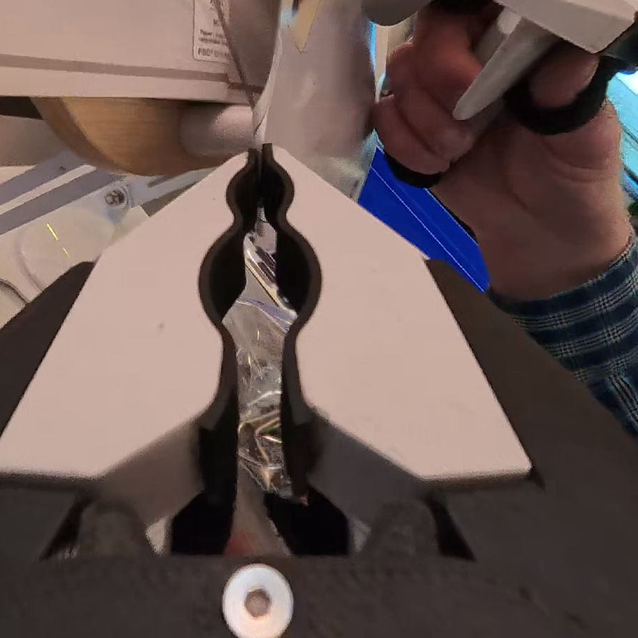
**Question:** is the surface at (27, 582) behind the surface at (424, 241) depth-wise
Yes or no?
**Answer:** No.

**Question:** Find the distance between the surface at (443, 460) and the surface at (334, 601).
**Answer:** About 0.022 m apart.

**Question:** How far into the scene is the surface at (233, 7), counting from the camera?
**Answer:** Its depth is about 0.138 m.

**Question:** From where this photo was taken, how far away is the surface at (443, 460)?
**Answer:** About 0.071 m.

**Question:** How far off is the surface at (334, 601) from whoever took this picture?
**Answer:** Maybe 0.055 m.

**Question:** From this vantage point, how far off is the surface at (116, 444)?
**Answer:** 0.068 m from the camera.

